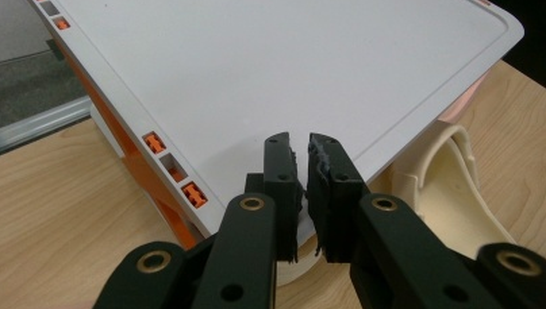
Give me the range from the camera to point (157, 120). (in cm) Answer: 10.3cm
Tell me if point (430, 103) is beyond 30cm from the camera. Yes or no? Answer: No
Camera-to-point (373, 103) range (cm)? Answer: 13.1cm
